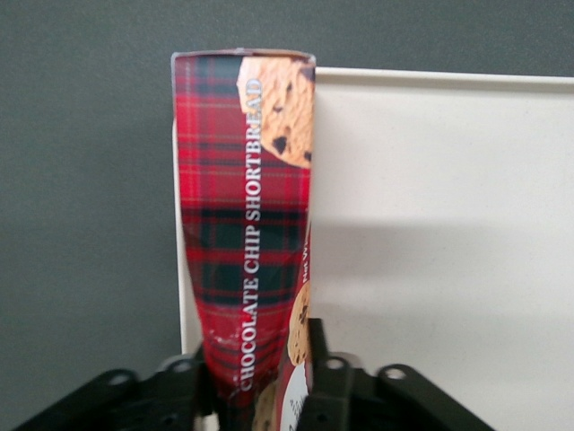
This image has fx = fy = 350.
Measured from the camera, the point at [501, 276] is 20.0 centimeters away.
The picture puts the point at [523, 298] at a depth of 20.3 centimeters.
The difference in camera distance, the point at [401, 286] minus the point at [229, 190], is 10.9 centimeters.
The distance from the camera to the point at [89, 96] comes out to 17.8 centimeters.
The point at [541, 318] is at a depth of 20.6 centimeters.
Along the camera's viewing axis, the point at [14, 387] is 21.3 centimeters out.
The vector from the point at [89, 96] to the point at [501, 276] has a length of 24.6 centimeters.
